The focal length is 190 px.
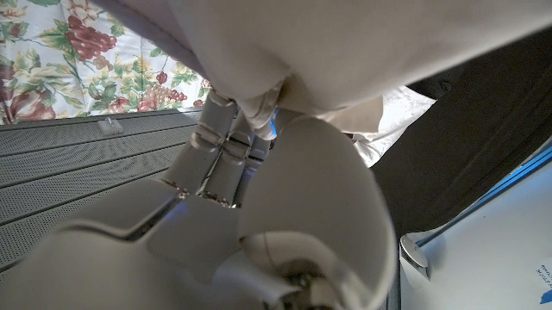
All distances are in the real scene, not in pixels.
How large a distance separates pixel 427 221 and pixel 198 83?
2.04m

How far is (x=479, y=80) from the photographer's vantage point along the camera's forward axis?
137.6 cm

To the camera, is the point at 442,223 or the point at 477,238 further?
the point at 442,223

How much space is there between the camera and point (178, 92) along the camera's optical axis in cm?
70.0

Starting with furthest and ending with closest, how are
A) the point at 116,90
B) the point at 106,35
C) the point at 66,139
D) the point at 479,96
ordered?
1. the point at 479,96
2. the point at 66,139
3. the point at 116,90
4. the point at 106,35

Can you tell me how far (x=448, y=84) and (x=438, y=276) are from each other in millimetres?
1313

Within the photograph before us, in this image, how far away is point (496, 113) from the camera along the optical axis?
1.37 meters

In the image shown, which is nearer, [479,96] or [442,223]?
[479,96]

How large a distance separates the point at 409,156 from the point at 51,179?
2441 millimetres

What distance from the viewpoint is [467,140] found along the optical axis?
146.2cm

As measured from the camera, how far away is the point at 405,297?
5.011 ft

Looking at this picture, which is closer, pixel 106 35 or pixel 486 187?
pixel 106 35

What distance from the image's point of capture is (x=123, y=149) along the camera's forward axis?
52.99 inches

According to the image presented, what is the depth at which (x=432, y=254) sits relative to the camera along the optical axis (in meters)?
1.59

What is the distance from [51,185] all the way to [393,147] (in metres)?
2.35

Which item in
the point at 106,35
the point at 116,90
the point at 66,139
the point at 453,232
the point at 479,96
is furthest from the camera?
the point at 453,232

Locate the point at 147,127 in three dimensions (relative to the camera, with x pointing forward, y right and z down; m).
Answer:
(1.567, -1.023, -0.240)

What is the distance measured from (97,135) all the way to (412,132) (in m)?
2.41

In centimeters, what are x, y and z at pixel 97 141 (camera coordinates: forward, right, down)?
(130.5, -119.2, -11.3)

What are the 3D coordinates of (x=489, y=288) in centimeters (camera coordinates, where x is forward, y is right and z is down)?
(116.2, 131.5, 72.5)

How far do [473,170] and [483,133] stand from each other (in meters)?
0.26

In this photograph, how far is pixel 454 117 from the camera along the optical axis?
4.832 ft

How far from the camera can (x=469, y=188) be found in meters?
1.50
